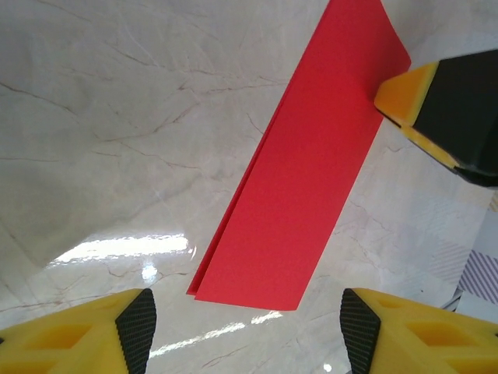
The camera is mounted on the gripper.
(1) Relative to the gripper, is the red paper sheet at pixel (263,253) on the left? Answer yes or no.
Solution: No
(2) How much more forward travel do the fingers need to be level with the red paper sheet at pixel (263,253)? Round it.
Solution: 0.07 m
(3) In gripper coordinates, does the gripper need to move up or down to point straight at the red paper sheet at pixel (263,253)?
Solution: Down
